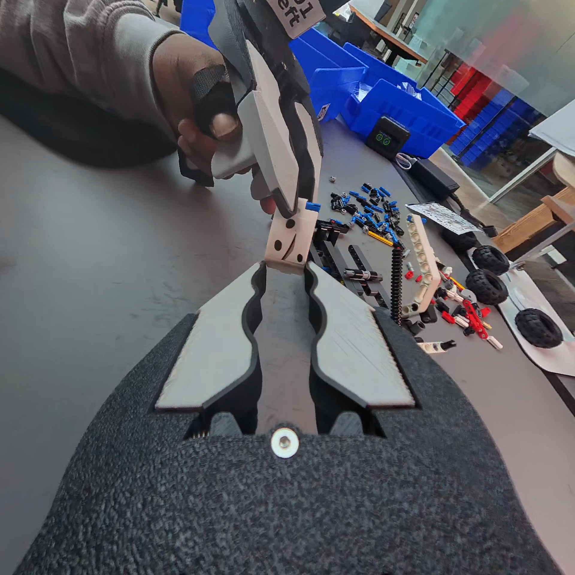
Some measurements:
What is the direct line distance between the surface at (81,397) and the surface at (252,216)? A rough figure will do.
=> 21 cm
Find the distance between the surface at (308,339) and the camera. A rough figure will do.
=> 21 cm
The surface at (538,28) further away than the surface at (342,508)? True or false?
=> true
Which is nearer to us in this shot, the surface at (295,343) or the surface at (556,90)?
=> the surface at (295,343)
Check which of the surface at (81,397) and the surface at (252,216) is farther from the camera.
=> the surface at (252,216)
